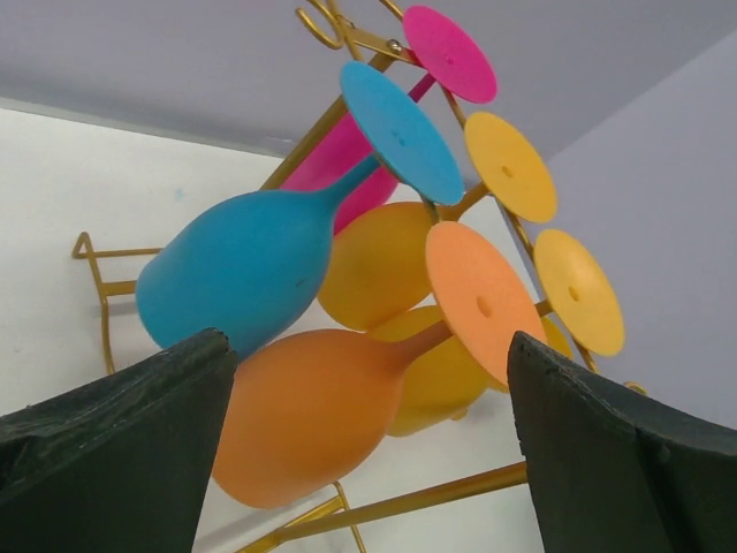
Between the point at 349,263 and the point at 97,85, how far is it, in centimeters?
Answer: 37.4
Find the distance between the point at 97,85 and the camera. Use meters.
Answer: 0.530
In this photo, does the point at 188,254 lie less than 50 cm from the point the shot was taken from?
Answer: yes
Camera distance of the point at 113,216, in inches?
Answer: 19.4
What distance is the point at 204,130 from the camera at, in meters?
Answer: 0.632
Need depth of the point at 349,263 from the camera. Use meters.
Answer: 0.357
